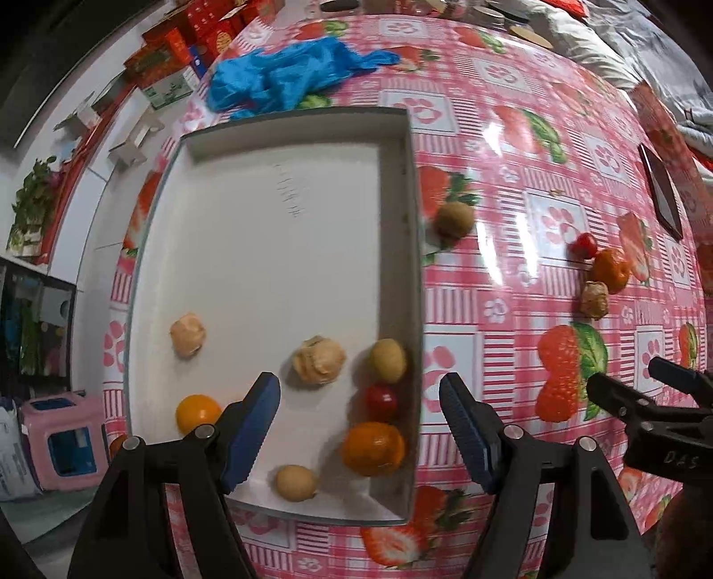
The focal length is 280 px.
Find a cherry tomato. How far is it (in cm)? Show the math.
Position in the image: (382, 405)
Opposite edges: (366, 402), (397, 402)
Span in the image = 397 − 366 = 31 px
True span ≈ 1.8 cm
Distance = focal length × true span / span in the image = 280 × 1.8 / 31 = 16.3 cm
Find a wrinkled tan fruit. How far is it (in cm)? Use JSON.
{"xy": [295, 483], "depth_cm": 14.3}
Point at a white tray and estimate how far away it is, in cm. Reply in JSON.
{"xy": [283, 234], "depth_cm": 19.4}
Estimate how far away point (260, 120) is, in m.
0.185
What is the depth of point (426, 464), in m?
0.163
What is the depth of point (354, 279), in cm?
18.6
